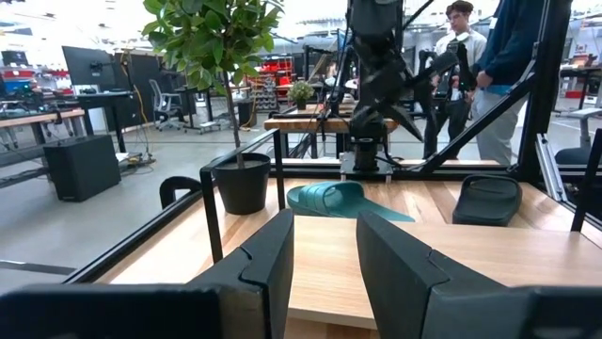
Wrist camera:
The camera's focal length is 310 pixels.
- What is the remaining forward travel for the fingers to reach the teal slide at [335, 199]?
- About 402 mm, forward only.
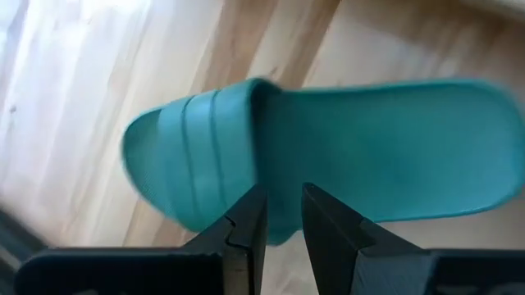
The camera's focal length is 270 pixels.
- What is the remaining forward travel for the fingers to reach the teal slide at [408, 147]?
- About 55 mm, forward only.
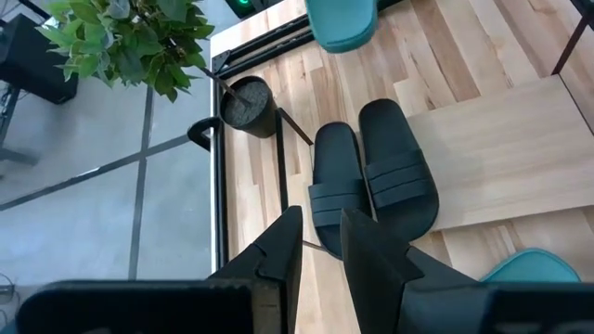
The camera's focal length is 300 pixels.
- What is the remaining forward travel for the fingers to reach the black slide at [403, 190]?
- About 307 mm, forward only.
